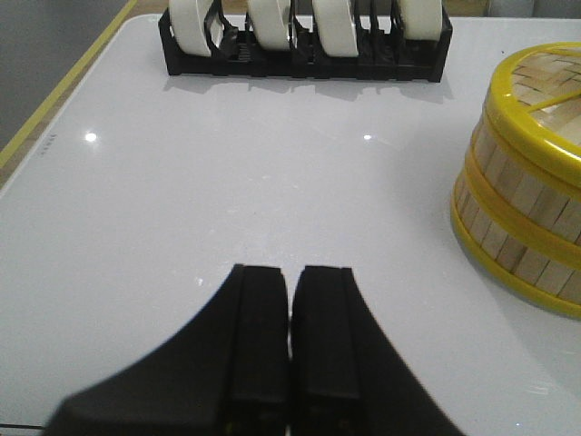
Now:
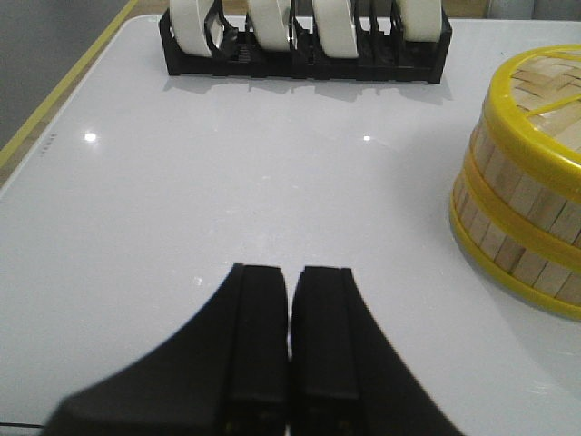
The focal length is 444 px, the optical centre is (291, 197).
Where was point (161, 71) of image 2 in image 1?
[160, 71]
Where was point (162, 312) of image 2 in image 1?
[163, 313]
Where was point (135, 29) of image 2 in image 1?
[135, 29]
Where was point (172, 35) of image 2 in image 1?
[172, 35]
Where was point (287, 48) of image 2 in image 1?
[287, 47]
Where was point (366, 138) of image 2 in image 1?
[366, 137]
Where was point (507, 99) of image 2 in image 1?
[509, 94]
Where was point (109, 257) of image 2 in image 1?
[109, 257]
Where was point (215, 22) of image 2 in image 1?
[215, 21]
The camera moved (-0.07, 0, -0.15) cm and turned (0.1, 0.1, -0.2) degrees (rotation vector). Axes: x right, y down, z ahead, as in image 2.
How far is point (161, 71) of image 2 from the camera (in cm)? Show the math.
Match in image 1: (160, 71)
Lens distortion: small
Without the rotation = (160, 71) rotated by (-0.1, -0.1, 0.2) degrees = (160, 71)
Shift in x = 160 - 161 = -1 px, too small to triangulate
Depth by eye: about 68.0 cm
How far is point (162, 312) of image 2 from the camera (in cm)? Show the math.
Match in image 1: (163, 313)
Lens distortion: small
Without the rotation = (163, 313) rotated by (-0.1, -0.1, 0.2) degrees = (162, 313)
Shift in y = 313 - 312 = 1 px, too small to triangulate
Depth by eye: about 38.2 cm
